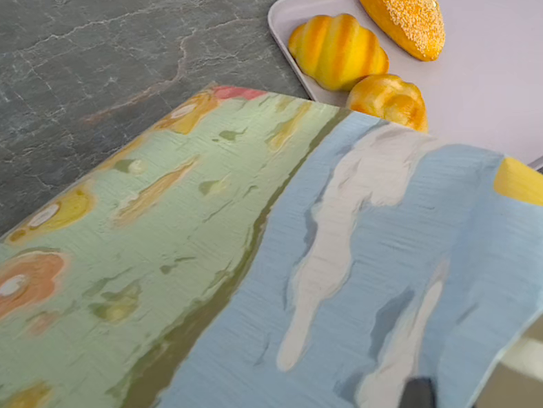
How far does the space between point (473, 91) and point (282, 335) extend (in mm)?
371

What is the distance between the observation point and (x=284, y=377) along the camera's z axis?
0.516ft

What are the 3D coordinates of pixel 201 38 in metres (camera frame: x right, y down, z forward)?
(-0.060, -0.144, 0.460)

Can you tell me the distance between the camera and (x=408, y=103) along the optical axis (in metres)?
0.376

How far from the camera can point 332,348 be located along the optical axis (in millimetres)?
150

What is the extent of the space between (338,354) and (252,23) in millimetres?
386

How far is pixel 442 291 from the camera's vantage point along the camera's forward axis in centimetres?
11.6

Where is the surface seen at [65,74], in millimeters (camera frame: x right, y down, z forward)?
(-155, -100, 436)

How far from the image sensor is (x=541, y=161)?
40.9cm

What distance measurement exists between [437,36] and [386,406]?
0.396 m

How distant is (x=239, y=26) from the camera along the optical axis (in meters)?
0.469

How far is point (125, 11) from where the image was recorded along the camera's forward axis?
1.538 feet

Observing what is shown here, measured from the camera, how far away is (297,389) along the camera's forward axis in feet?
0.497

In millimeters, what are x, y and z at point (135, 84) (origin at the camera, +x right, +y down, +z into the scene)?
(-105, -95, 435)

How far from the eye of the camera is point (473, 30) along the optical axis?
48.2 cm
